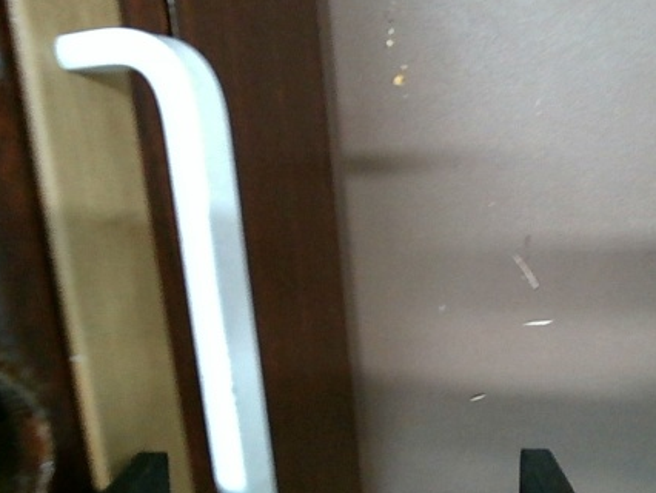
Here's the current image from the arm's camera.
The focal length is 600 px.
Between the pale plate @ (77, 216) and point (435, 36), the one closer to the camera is the pale plate @ (77, 216).
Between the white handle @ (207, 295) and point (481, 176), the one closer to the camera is the white handle @ (207, 295).
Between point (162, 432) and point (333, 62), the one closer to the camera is point (162, 432).
